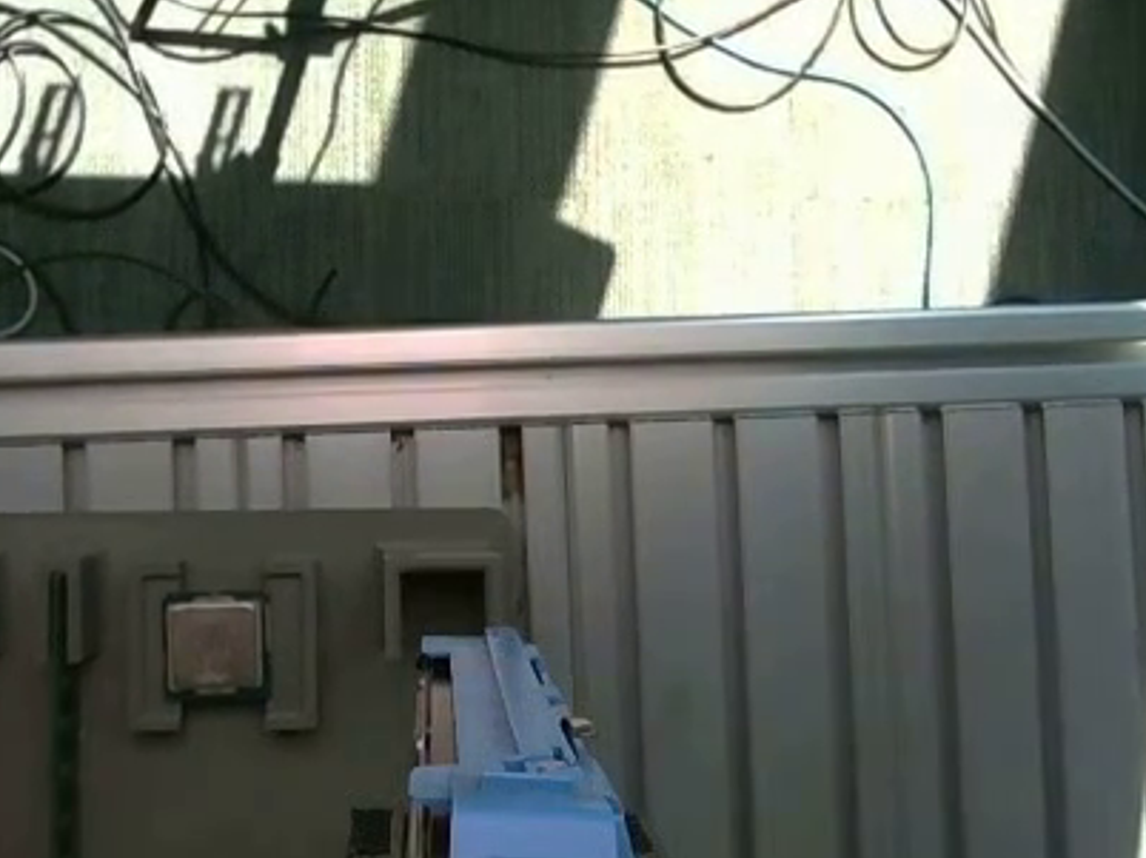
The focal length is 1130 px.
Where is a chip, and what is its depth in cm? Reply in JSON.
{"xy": [209, 645], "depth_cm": 38.9}
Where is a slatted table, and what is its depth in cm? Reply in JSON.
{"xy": [896, 659], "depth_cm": 42.2}
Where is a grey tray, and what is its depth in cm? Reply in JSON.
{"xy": [235, 845], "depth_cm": 39.5}
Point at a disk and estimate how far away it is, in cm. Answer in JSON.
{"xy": [506, 816], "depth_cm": 12.1}
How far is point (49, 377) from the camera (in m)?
0.41
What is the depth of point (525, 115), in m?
1.29
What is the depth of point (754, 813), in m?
0.42
